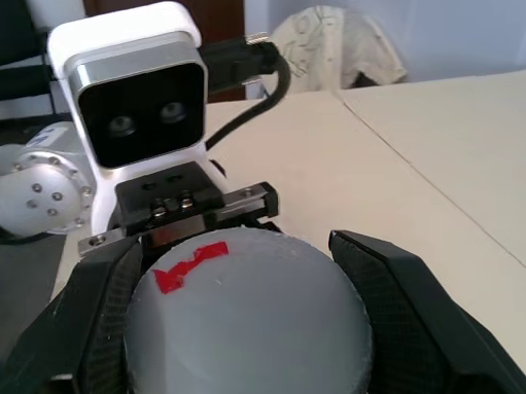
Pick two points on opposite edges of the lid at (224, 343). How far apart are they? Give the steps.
Physical span ≈ 4.6 cm
Edges: (125, 343), (372, 343)
Span in pixels = 372 - 125 = 247 px
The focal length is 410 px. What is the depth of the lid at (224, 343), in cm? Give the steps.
Depth = focal length * physical span / span in pixels = 410 * 4.6 / 247 = 7.6 cm
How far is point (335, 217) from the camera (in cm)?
39.7
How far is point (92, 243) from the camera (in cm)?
14.6
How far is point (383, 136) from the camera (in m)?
0.538
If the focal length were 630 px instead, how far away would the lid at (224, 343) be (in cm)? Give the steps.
Depth = focal length * physical span / span in pixels = 630 * 4.6 / 247 = 11.7 cm
